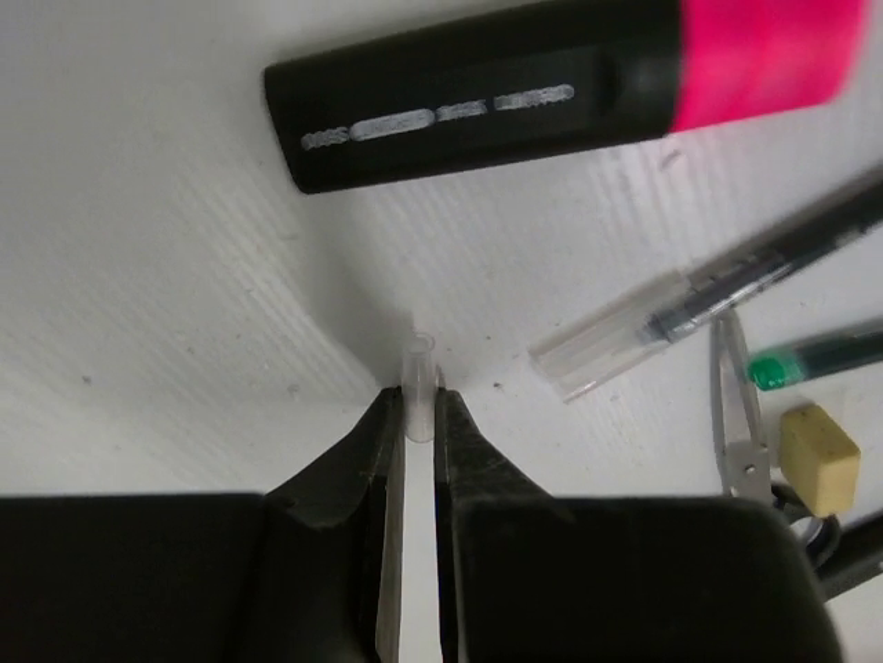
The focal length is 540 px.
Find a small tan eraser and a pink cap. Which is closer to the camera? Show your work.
Small tan eraser: at (820, 456), depth ≈ 16.4 cm
Pink cap: at (759, 55), depth ≈ 9.2 cm
Depths: 9.2 < 16.4
Closer to the camera: pink cap
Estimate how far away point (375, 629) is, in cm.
7.1
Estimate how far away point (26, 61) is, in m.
0.09
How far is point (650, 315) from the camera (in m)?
0.14
